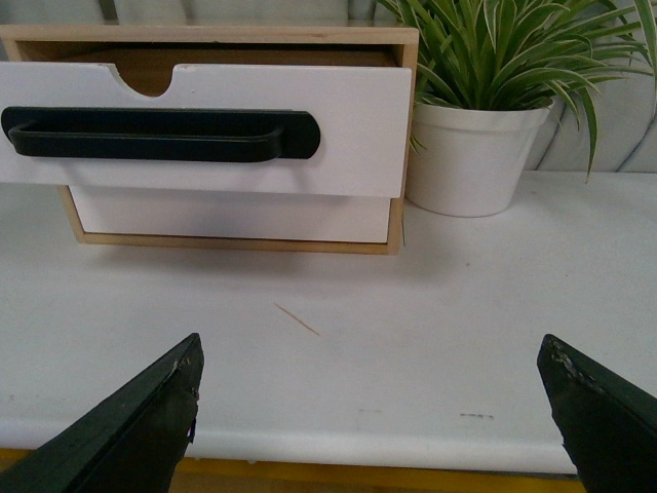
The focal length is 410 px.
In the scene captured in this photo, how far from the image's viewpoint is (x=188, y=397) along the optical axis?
0.090m

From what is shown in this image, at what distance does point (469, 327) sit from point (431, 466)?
0.415 ft

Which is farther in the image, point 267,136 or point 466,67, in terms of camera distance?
point 466,67

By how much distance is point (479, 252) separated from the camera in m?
0.439

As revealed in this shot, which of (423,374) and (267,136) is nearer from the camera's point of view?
(267,136)

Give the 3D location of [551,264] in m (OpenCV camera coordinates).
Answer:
(0.229, 0.013, 0.418)

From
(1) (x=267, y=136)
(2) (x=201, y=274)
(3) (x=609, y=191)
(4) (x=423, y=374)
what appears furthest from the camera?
(3) (x=609, y=191)

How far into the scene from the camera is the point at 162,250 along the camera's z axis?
442 millimetres

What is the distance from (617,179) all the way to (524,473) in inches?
21.77

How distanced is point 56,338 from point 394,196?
0.947 ft

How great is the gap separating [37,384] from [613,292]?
48.3cm

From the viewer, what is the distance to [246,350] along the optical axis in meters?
0.314

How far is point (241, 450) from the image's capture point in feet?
0.810

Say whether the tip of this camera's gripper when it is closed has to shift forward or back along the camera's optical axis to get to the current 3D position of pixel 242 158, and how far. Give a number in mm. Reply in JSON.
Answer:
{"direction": "forward", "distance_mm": 150}

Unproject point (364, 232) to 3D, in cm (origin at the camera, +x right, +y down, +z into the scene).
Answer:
(3.7, -1.9, 41.9)

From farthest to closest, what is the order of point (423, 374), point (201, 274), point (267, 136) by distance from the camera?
point (201, 274)
point (423, 374)
point (267, 136)

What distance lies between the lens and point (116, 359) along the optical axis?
0.305 metres

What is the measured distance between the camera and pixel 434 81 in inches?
17.28

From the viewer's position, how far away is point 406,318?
1.131 feet

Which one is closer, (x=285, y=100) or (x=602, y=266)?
(x=285, y=100)

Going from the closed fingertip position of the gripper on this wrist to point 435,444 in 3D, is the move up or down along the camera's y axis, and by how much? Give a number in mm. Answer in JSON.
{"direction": "down", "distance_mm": 93}

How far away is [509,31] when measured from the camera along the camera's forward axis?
37.6cm

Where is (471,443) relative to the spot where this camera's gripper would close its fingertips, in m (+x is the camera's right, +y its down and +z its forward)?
(0.078, 0.092, 0.143)

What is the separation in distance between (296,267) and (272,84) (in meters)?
0.200

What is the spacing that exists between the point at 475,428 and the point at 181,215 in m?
0.331

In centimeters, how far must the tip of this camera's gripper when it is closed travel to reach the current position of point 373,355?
21.6

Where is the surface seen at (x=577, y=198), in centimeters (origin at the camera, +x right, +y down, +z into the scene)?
(34.3, -7.3, 55.9)
